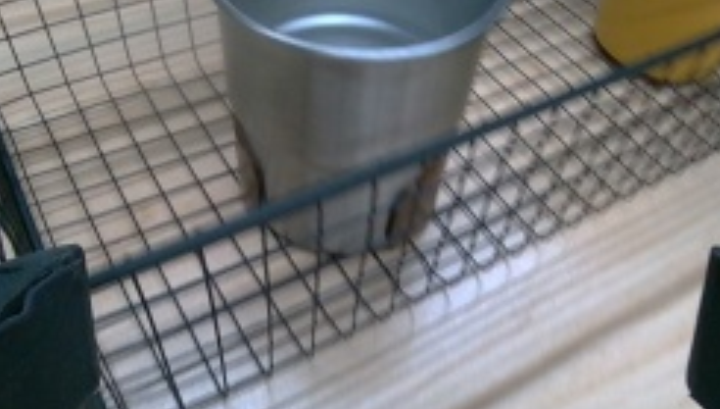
When point (x=327, y=157) and point (x=495, y=145) are compared by camera distance, the farther is point (x=495, y=145).
Relative to the camera, point (x=95, y=16) sits at a depth of 279 mm.
The photo places point (x=312, y=51) at a depth of 140 mm.
The photo places point (x=459, y=154) at a depth of 245 mm.
The distance from the camera to point (x=48, y=151) is 226 mm.
By my estimate, point (x=433, y=89) is 154 mm from the camera.
